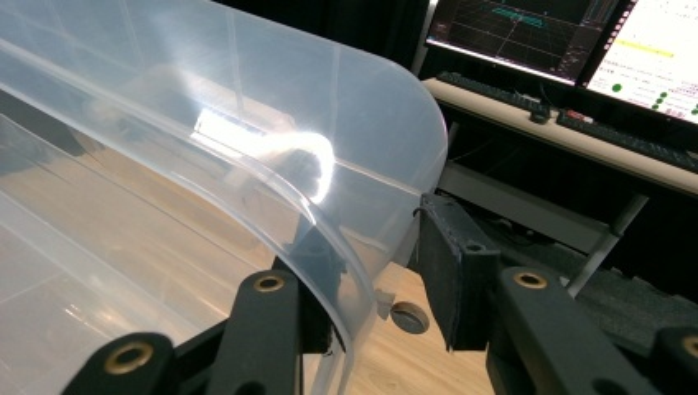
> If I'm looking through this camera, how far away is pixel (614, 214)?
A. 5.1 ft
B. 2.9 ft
A
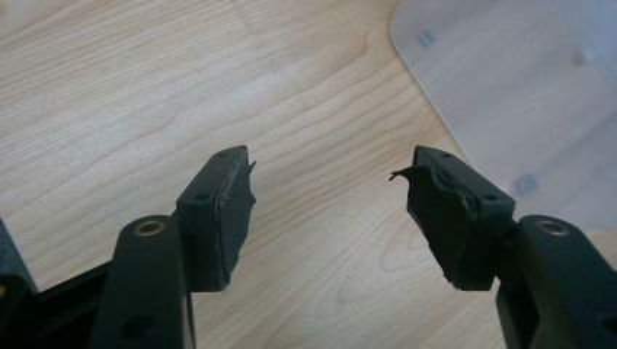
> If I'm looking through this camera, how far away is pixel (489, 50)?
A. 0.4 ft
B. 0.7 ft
B
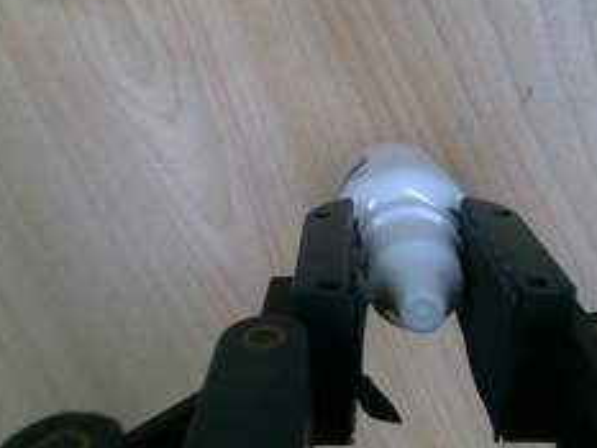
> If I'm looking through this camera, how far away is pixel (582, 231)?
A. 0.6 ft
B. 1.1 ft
A
